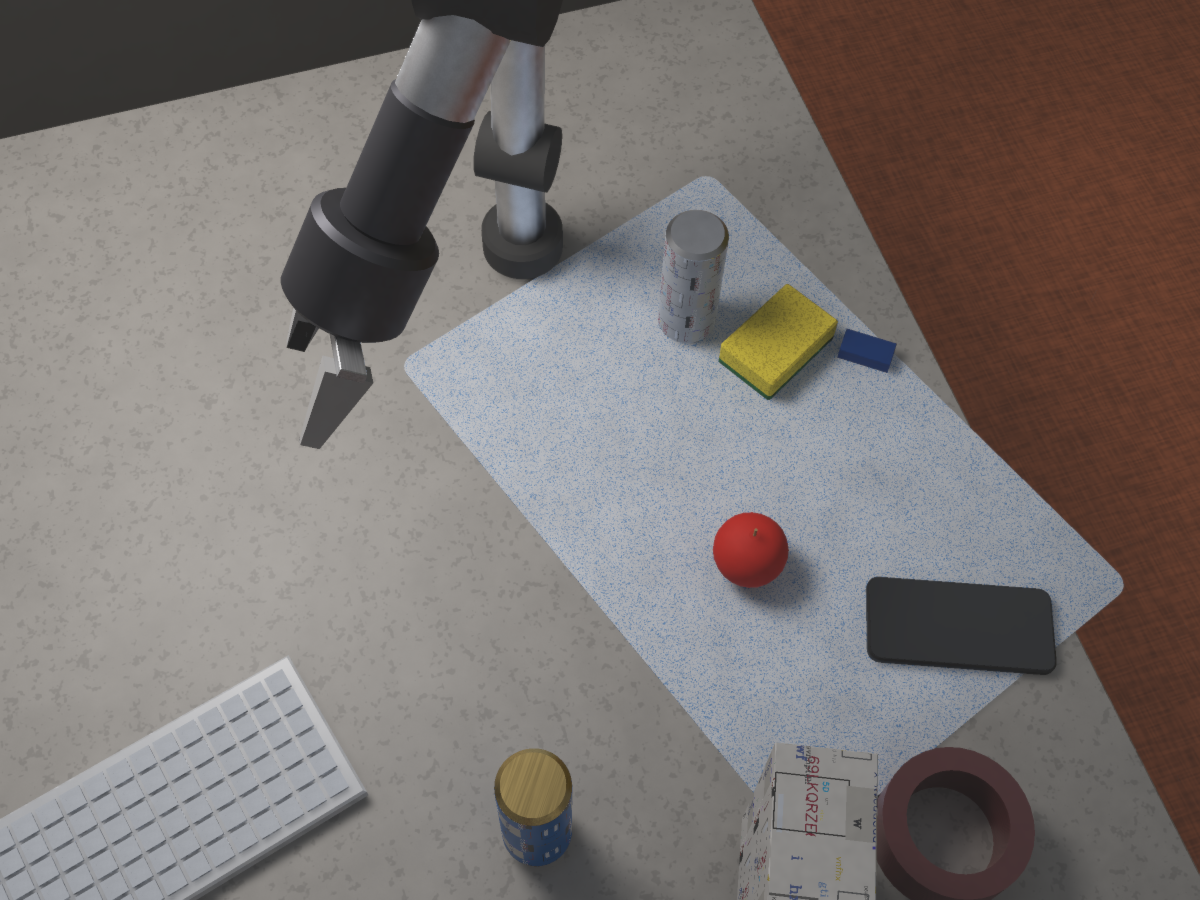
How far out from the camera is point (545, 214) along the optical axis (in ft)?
4.222

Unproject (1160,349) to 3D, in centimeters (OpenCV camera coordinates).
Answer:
(80.0, -14.3, 202.1)

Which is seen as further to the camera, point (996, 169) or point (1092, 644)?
point (996, 169)

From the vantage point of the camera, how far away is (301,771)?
107.9 centimetres

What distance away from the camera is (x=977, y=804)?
109.1 cm

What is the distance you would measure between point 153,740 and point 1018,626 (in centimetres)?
69.2

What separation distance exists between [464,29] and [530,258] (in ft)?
2.004

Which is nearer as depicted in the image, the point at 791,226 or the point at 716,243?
the point at 716,243

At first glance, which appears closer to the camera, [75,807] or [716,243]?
[75,807]

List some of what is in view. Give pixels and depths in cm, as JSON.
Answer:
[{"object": "sponge", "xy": [777, 341], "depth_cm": 125.6}, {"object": "block", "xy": [867, 350], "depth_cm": 127.1}]

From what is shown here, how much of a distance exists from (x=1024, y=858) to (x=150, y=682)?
2.237 ft

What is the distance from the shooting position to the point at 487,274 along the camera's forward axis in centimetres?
132.1

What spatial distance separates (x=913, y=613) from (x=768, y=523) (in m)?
0.142

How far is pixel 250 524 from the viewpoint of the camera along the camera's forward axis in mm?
1195

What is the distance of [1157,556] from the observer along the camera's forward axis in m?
1.866

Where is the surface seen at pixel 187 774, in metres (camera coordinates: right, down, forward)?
(-0.314, 0.247, 1.079)

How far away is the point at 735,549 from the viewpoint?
3.719 feet

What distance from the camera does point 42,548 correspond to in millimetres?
1181
